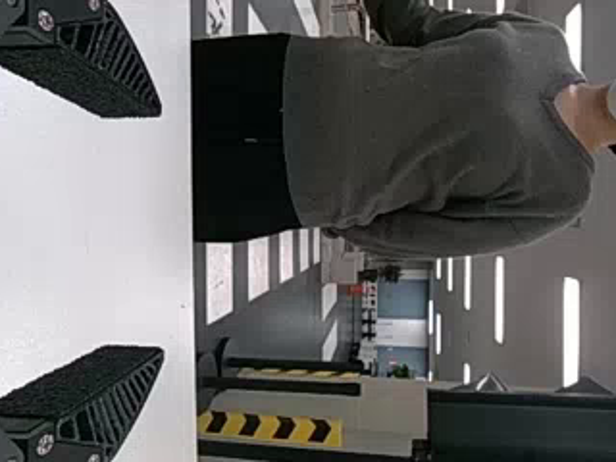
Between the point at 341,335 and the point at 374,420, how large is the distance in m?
7.570

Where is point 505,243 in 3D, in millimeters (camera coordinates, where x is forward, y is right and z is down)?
(763, 364, 23)

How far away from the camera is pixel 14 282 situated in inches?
12.40

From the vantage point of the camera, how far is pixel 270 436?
220.0 centimetres

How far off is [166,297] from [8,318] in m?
0.226

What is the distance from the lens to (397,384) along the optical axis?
273.7 centimetres

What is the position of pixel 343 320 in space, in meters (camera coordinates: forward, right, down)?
(9.999, 0.856, 2.140)

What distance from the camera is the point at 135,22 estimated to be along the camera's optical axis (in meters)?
0.461

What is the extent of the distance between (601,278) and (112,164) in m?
3.780

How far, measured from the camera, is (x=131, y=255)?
458mm

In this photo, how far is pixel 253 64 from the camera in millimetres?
763

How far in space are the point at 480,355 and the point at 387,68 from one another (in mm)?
7567

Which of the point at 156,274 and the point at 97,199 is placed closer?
the point at 97,199

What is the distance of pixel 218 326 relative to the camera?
2611 millimetres

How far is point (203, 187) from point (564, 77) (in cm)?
68.3

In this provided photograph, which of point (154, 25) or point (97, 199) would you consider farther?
point (154, 25)

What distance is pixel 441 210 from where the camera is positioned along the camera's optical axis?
2.602 feet

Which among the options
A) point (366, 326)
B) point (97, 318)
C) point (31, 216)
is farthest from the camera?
point (366, 326)

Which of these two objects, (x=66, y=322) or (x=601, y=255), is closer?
(x=66, y=322)

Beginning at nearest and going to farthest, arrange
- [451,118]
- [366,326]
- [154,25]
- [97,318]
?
[97,318] < [154,25] < [451,118] < [366,326]

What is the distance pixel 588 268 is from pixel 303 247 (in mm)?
2989

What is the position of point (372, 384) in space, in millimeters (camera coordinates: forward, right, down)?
(2731, 423, 1003)

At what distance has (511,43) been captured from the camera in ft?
2.395
